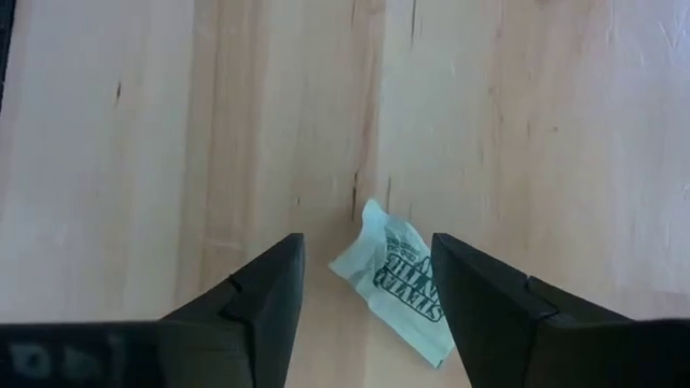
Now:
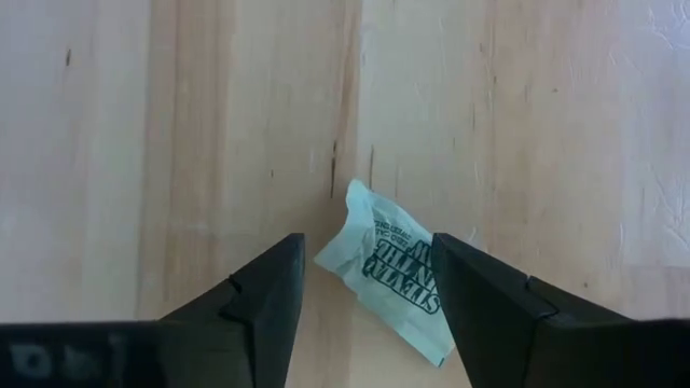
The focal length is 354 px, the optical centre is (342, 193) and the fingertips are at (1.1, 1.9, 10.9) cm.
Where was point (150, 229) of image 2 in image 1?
[186, 242]
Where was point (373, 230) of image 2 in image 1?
[385, 245]
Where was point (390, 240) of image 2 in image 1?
[400, 255]
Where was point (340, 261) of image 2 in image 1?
[352, 270]
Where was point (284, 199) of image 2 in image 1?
[307, 219]
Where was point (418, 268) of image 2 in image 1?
[425, 282]
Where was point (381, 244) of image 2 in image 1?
[391, 258]
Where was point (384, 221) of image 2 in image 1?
[395, 237]
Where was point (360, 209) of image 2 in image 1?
[374, 226]
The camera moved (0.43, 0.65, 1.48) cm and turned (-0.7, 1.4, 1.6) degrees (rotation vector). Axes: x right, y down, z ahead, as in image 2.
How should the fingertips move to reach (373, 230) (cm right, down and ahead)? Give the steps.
Same point in image 1: (385, 245)
Lens distortion: small
Without the rotation = (385, 245) rotated by (0.7, -1.4, -1.6) degrees = (378, 239)
Disparity in y = 239 - 230 = 9 px, too small to triangulate
Depth ~ 10.5 cm
Right of the camera = (x - centre x) * depth / focal length = (373 - 342) * 10.5 / 354 = 0.9 cm
Down from the camera = (y - centre y) * depth / focal length = (230 - 193) * 10.5 / 354 = 1.1 cm
Offset = (right, down, depth) - fingertips = (0.9, 1.1, 10.5) - (1.1, 1.9, 10.9) = (-0.2, -0.8, -0.4) cm
If I closed now, would that point be between the fingertips? yes
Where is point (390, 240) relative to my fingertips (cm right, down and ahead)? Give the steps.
Same point in image 1: (400, 255)
Lens distortion: small
Without the rotation = (400, 255) rotated by (0.7, -1.4, -1.6) degrees = (393, 249)
Disparity in y = 249 - 240 = 9 px, too small to triangulate
Depth ~ 10.6 cm
Right of the camera = (x - centre x) * depth / focal length = (390 - 342) * 10.6 / 354 = 1.4 cm
Down from the camera = (y - centre y) * depth / focal length = (240 - 193) * 10.6 / 354 = 1.4 cm
Offset = (right, down, depth) - fingertips = (1.4, 1.4, 10.6) - (1.1, 1.9, 10.9) = (0.3, -0.5, -0.3) cm
If I closed now, would that point be between the fingertips? yes
